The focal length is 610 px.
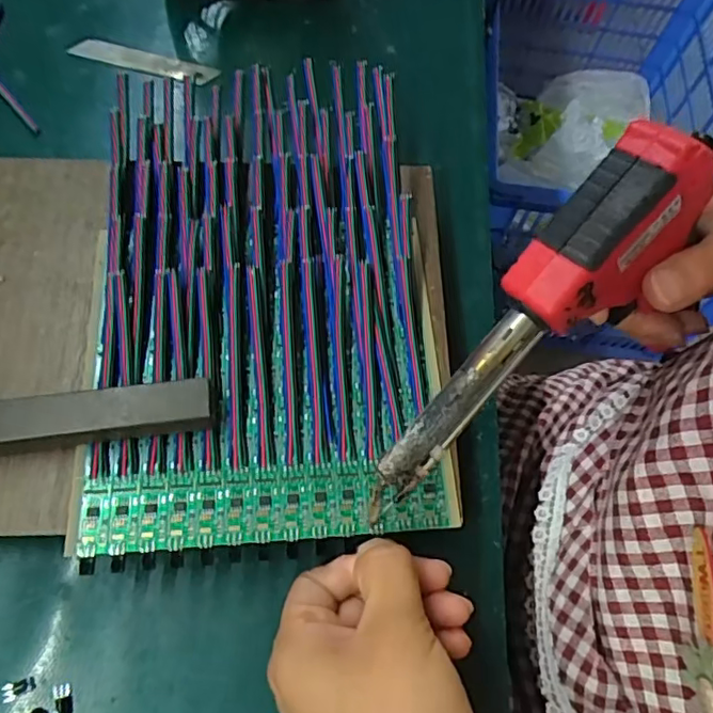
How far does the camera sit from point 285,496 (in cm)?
26.6

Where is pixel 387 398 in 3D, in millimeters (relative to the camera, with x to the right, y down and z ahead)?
(15, 20, 286)

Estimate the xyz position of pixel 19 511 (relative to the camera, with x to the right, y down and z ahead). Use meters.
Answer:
(-0.142, 0.065, 0.257)

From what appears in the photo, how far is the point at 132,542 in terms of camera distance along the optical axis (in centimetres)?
25.4

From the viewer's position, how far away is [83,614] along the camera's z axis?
272 mm

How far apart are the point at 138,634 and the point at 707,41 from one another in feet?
4.360

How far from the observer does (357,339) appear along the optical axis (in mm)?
299

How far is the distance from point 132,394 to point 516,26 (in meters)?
1.255

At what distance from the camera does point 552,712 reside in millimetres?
314

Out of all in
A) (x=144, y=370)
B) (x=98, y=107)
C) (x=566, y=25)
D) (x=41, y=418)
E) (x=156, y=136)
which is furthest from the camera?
(x=566, y=25)

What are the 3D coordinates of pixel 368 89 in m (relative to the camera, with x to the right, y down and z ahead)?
(0.007, -0.151, 0.344)

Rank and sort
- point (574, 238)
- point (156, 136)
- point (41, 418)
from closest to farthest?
point (574, 238), point (41, 418), point (156, 136)

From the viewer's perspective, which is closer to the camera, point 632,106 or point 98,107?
point 98,107

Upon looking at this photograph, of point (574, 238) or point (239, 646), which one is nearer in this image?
point (574, 238)

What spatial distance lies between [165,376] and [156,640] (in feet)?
0.385

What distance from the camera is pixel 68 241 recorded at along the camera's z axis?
31.3 cm

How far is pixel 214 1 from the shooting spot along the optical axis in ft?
1.458

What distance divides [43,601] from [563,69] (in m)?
1.396

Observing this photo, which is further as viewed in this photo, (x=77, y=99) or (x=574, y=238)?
(x=77, y=99)

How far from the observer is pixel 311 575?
0.258 meters

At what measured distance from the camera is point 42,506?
0.846 ft

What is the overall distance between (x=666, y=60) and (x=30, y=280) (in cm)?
135.3

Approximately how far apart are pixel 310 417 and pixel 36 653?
0.155 m
